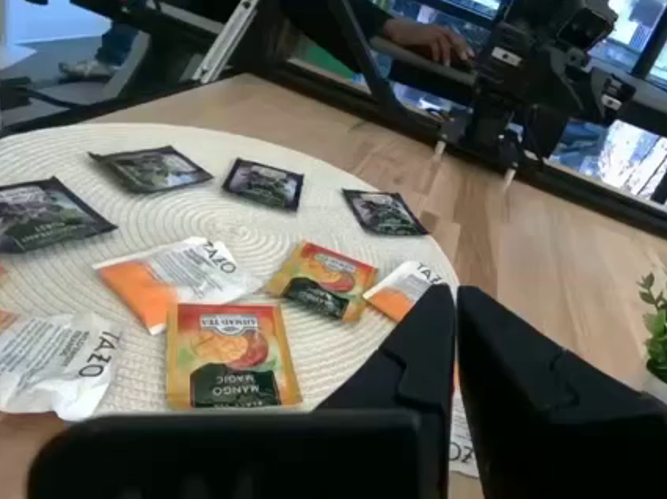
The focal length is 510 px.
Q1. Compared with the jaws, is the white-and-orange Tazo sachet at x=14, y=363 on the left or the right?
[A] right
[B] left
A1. [B]

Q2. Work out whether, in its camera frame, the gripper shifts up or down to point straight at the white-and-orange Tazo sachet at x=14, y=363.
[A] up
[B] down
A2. [B]

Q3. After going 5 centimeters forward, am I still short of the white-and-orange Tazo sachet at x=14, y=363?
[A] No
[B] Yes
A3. [B]

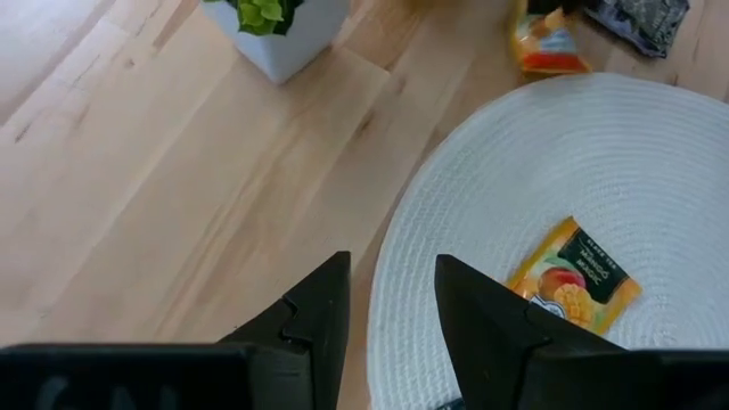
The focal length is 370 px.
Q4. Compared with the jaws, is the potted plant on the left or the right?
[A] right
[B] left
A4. [B]

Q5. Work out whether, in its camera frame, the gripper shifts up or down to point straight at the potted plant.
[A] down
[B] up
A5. [B]

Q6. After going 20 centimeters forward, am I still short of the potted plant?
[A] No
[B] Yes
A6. [A]

